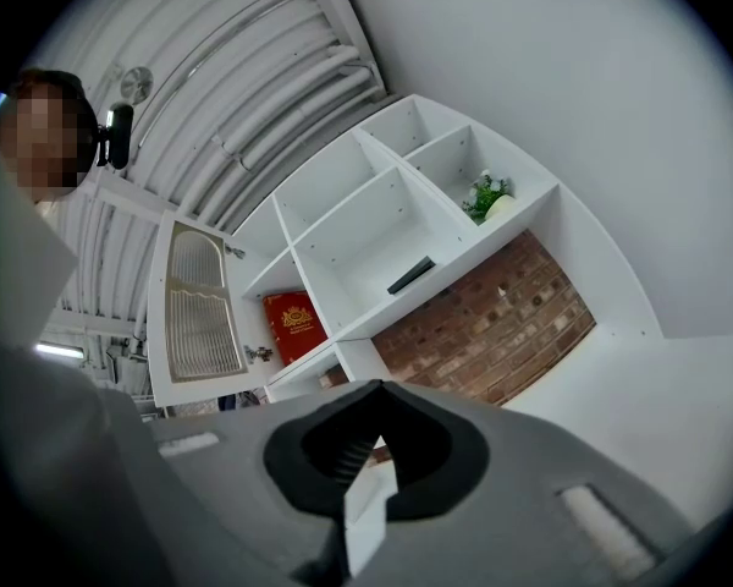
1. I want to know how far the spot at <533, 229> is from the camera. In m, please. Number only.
0.504
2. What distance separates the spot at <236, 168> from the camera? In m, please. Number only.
0.980
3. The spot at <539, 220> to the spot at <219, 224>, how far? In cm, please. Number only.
196.3
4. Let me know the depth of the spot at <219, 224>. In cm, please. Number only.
123.1
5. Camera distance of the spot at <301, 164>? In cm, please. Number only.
124.0
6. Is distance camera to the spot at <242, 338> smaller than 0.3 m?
no
